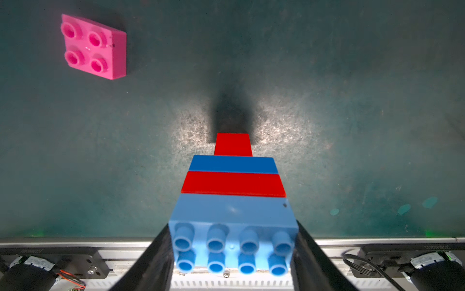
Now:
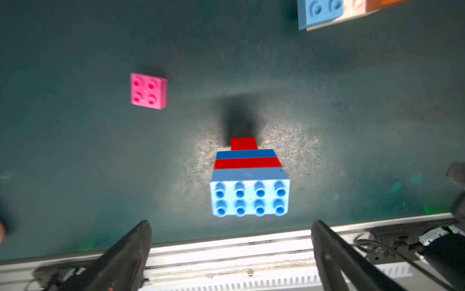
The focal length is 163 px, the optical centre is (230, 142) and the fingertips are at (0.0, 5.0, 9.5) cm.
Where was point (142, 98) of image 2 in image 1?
[82, 59]
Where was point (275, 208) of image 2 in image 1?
[271, 268]
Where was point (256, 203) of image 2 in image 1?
[242, 258]
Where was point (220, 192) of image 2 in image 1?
[182, 240]
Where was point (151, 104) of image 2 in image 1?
[98, 70]
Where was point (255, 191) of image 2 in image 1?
[241, 242]
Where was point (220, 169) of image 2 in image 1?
[191, 193]
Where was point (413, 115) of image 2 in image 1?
[454, 133]
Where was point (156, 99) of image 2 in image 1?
[107, 63]
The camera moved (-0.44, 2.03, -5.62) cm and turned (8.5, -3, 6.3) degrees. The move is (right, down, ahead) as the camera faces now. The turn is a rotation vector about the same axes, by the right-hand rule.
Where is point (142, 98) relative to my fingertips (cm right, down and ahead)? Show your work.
Same point in image 1: (82, 59)
Lens distortion: small
Without the rotation = (82, 59) rotated by (-8.5, 3, -6.3) degrees = (98, 105)
Disparity in x = 98 - 142 = -44 px
Pixels from centre = 98 - 230 = -132 px
Depth = (focal length * move right - pixels from centre * move ahead) / disparity = (163 * (-0.44) - (-132) * (-5.62)) / (-44) = (-71.72 - 741.84) / (-44) = -813.56 / (-44) = 18.5 cm
Right of the camera ≈ -10.0 cm
Down from the camera ≈ -4.6 cm
From the fingertips = (right, down, depth) - fingertips = (-10.0, -4.6, 18.5) - (0.0, 5.0, 9.5) = (-10.0, -9.6, 9.0) cm
Between the fingers? no
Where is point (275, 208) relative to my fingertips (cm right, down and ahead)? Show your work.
Same point in image 1: (271, 268)
Lens distortion: small
Without the rotation = (271, 268) rotated by (-8.5, 3, -6.3) degrees = (304, 308)
Disparity in y = 308 - 208 = 100 px
Pixels from centre = 308 - 142 = 166 px
Depth = (focal length * move down - pixels from centre * move ahead) / disparity = (163 * 2.03 - 166 * (-5.62)) / 100 = (330.89 - (-932.92)) / 100 = 1263.81 / 100 = 12.6 cm
Right of the camera ≈ 3.5 cm
Down from the camera ≈ 4.8 cm
From the fingertips = (right, down, depth) - fingertips = (3.5, 4.8, 12.6) - (0.0, 5.0, 9.5) = (3.5, -0.2, 3.1) cm
Between the fingers? no
